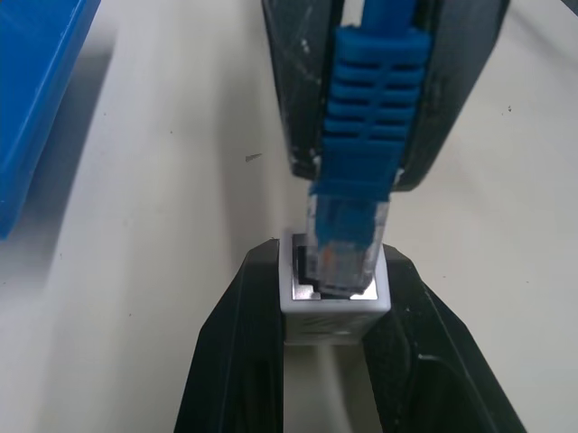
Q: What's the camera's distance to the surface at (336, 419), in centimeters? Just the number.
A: 8.3
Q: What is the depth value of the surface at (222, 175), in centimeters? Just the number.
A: 12.8
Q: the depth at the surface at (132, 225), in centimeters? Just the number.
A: 11.6
